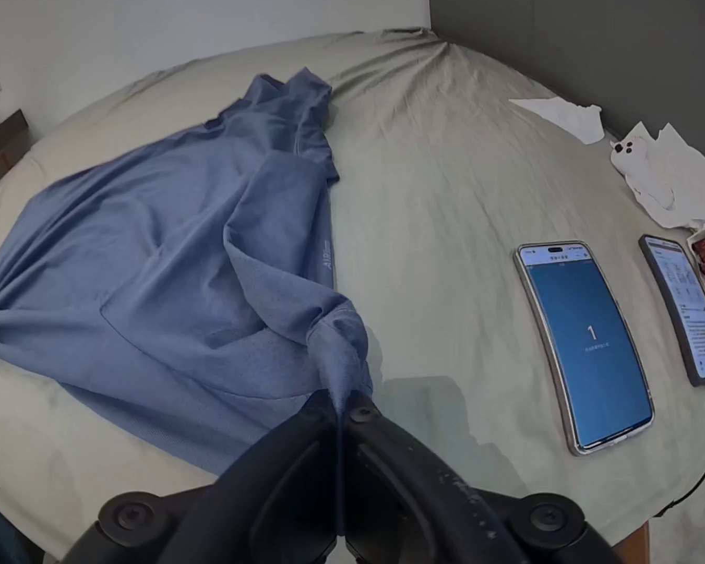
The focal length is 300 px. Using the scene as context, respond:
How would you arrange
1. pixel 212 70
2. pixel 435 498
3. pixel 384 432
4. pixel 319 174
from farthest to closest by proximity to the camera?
pixel 212 70
pixel 319 174
pixel 384 432
pixel 435 498

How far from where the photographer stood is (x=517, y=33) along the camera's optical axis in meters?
0.462

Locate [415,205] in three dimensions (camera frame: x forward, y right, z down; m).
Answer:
(0.248, 0.055, -0.066)

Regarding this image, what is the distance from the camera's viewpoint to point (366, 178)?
27.5 cm

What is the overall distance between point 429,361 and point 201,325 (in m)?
0.143

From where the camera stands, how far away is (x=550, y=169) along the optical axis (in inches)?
10.87

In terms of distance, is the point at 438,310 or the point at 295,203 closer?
the point at 438,310

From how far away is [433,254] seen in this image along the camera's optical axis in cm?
21.5

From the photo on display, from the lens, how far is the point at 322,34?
37.43 inches

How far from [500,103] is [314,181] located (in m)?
0.381

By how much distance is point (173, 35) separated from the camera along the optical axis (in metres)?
0.818

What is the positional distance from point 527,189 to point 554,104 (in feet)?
1.102

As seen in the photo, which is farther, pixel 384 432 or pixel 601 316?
pixel 601 316

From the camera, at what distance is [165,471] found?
13.1 cm

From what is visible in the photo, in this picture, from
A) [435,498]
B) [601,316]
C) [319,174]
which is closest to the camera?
[435,498]

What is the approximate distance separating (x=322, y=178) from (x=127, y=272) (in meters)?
0.198

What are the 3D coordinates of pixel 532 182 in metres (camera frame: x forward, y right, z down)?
(0.262, 0.188, -0.101)

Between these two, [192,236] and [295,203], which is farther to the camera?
[295,203]

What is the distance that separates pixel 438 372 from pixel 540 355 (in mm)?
71

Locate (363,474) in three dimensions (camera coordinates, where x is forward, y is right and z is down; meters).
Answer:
(0.075, 0.003, 0.056)

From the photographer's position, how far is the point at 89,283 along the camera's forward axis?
0.208 metres

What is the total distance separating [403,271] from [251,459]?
0.538 ft

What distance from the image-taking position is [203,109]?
0.459 m
